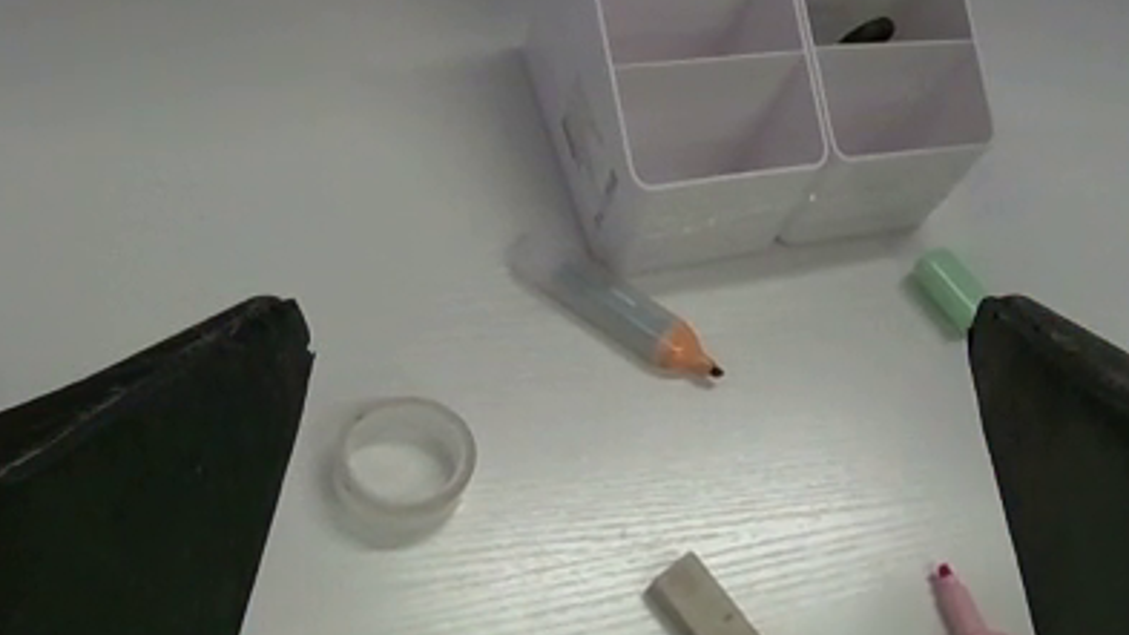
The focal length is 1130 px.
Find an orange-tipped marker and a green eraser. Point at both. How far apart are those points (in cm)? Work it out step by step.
Orange-tipped marker: at (619, 308), depth ≈ 48.7 cm
Green eraser: at (949, 285), depth ≈ 54.1 cm
Gap across the image ≈ 15.6 cm
Depth gap = 54.1 - 48.7 = 5.4 cm
Total distance = √(gap across the image² + depth gap²) = √(15.6² + 5.4²) = 16.5 cm
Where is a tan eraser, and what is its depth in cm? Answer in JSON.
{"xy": [688, 596], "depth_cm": 42.2}
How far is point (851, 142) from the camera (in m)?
0.569
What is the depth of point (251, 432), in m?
0.133
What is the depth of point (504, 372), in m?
0.465
